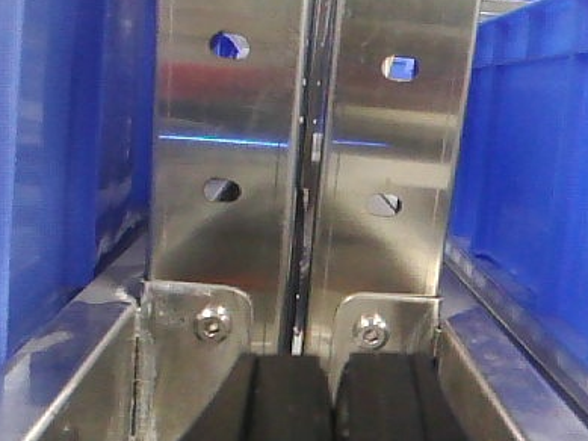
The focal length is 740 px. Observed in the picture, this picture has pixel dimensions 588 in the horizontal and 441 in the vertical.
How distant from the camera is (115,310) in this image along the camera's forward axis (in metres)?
0.250

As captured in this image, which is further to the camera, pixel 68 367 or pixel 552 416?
pixel 552 416

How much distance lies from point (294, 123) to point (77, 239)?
10.6 centimetres

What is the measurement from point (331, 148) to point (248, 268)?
1.94 inches

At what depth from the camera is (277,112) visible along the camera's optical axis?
256 mm

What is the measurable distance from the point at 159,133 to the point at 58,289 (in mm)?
82

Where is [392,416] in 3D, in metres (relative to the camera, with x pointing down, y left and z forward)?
(0.023, -0.012, 0.091)

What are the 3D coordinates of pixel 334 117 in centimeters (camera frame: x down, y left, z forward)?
(-3.3, -1.3, 23.6)

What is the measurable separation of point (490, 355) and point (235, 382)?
0.244m

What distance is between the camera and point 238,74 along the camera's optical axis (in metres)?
0.244

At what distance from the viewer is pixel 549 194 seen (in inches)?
13.76

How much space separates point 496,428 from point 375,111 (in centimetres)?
12.6

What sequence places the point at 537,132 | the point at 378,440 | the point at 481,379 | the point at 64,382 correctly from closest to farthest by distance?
the point at 378,440, the point at 64,382, the point at 481,379, the point at 537,132

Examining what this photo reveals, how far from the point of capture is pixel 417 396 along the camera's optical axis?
0.314 feet

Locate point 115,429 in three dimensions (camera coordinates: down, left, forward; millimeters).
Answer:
(78, 67, 290)

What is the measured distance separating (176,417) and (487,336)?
0.479ft

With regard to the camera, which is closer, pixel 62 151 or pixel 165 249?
pixel 165 249

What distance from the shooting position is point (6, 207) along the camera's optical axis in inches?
9.28

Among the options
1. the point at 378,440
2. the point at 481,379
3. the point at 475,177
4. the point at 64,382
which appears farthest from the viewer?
the point at 475,177

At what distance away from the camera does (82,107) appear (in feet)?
1.079

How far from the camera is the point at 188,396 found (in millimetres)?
223

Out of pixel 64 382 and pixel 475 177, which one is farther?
pixel 475 177

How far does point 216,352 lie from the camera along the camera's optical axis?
27.0 cm
